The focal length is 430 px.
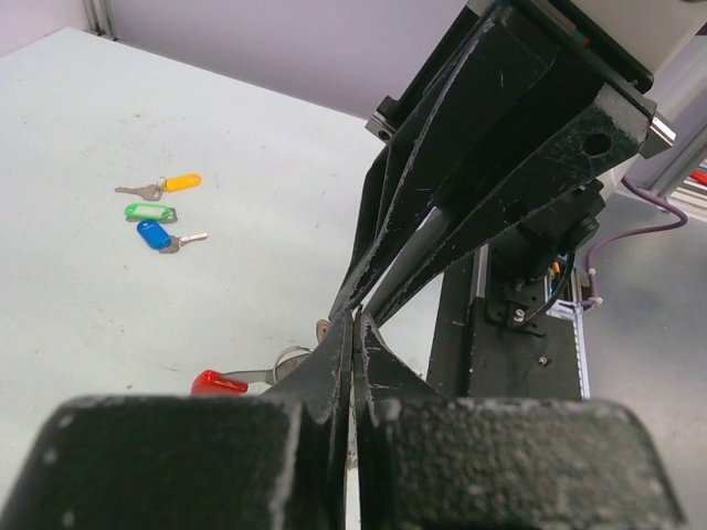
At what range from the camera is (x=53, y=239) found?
44.4cm

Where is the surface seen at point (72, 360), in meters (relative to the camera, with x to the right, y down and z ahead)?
(-0.246, 0.080, 0.368)

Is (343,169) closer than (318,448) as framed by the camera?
No

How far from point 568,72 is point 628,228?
626mm

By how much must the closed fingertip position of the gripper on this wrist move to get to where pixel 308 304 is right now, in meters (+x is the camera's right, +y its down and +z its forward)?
(-0.049, 0.020, 0.303)

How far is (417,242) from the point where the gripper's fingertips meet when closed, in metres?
0.040

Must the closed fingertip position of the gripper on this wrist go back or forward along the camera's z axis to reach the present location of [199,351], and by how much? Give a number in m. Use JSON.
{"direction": "forward", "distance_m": 0.246}

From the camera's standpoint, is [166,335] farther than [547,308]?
No

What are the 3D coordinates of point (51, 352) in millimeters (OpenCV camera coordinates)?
(-264, 73, 369)

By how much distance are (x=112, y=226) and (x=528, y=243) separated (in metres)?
0.460

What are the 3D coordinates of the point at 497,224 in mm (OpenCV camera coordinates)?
(50, -16, 154)

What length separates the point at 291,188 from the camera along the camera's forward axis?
565mm

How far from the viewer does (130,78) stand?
66.0 centimetres

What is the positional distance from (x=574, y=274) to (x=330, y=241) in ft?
1.042

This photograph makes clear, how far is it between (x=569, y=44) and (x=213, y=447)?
13.6 centimetres

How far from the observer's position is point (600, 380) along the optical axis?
45.4cm

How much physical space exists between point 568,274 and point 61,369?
49.4cm

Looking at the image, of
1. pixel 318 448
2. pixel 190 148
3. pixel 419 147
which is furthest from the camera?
pixel 190 148

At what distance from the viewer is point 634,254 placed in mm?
604

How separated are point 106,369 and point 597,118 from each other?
39.8 cm

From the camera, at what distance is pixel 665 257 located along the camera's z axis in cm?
61.2

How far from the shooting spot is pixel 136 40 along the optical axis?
2.601 feet

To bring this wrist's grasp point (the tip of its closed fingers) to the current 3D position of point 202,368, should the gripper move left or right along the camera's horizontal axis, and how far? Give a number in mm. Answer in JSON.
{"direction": "left", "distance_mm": 137}

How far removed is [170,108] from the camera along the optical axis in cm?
62.8

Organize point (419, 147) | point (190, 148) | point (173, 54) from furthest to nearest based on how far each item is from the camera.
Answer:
point (173, 54) → point (190, 148) → point (419, 147)

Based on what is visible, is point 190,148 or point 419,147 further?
point 190,148

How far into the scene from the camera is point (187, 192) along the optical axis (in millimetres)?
524
